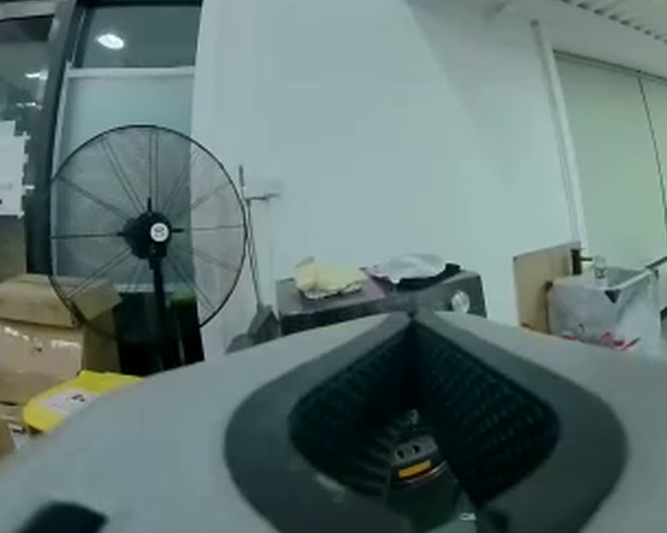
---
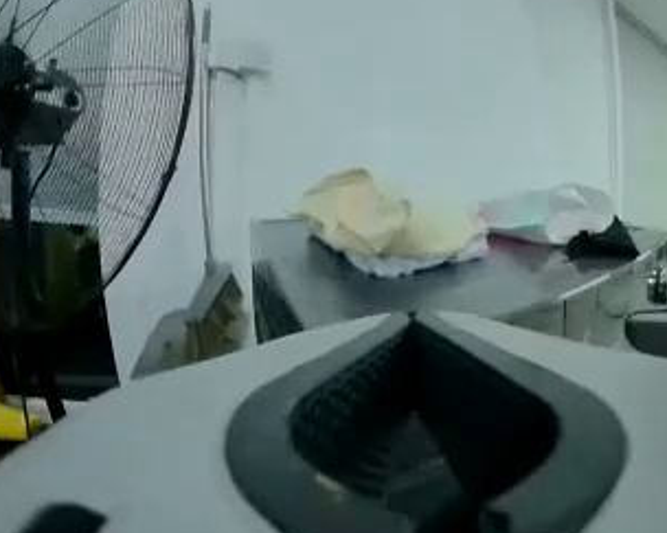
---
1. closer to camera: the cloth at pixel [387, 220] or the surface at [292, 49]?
cloth at pixel [387, 220]
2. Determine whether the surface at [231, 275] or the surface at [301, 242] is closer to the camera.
surface at [301, 242]
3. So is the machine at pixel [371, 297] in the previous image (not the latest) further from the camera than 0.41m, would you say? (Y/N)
Y
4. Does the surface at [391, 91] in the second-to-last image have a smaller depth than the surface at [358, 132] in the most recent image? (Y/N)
N
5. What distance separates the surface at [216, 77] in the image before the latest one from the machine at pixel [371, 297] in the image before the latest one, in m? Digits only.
1.26
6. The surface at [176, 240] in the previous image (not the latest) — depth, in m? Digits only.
1.45
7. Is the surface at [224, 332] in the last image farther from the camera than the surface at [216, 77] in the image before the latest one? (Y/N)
N
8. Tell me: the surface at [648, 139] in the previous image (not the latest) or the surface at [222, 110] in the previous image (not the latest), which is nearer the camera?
surface at [222, 110] in the previous image (not the latest)
